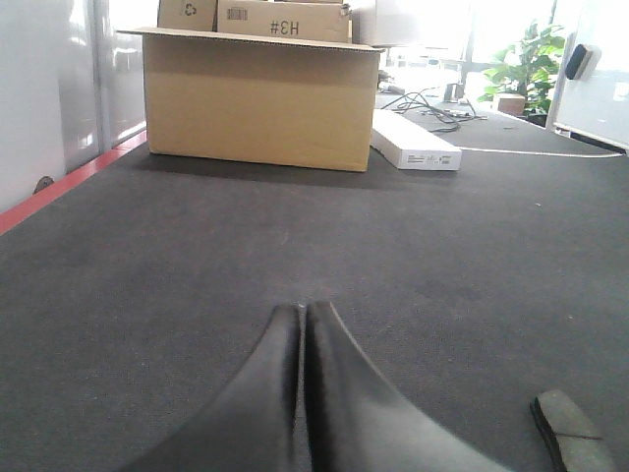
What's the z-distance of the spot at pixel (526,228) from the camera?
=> The spot at pixel (526,228) sits about 0.75 m away.
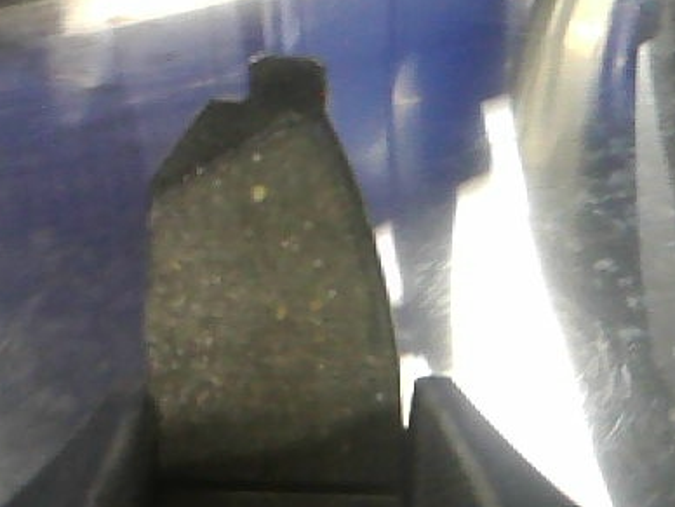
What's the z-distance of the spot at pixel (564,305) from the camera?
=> The spot at pixel (564,305) sits about 0.44 m away.
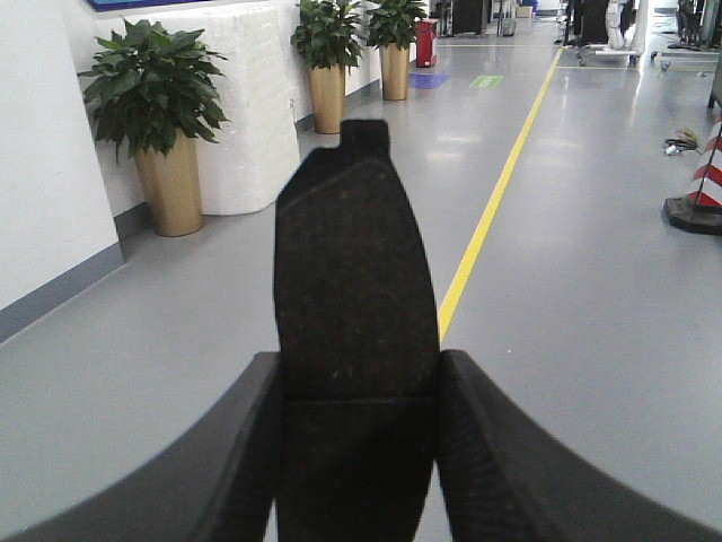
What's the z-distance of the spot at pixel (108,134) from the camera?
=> The spot at pixel (108,134) sits about 2.48 m away.
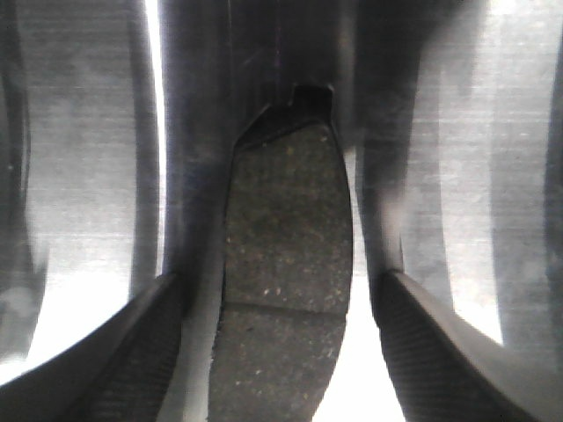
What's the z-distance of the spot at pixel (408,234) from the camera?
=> The spot at pixel (408,234) sits about 0.13 m away.
